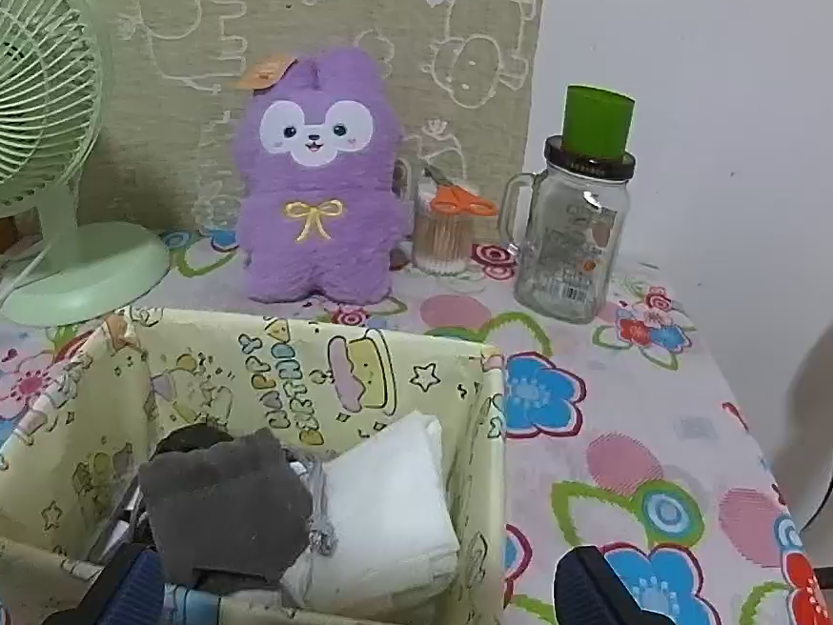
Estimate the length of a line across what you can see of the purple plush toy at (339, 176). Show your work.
Physical span ≈ 12.3 cm
Edges: (243, 180), (395, 174)
Span in the image = √((395 − 243)² + (180 − 174)²) = 152 px
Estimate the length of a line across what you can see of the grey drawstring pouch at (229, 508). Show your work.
Physical span ≈ 6.1 cm
Edges: (208, 446), (256, 588)
Span in the image = √((256 − 208)² + (588 − 446)²) = 150 px
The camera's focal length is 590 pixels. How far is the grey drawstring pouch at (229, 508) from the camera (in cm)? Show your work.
Depth = focal length × physical span ÷ span in the image = 590 × 6.1 ÷ 150 = 24.0 cm
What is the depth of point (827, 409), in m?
0.662
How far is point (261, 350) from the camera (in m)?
0.283
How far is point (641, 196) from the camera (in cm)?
52.3
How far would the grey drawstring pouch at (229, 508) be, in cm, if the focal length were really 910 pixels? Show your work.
Depth = focal length × physical span ÷ span in the image = 910 × 6.1 ÷ 150 = 37.0 cm
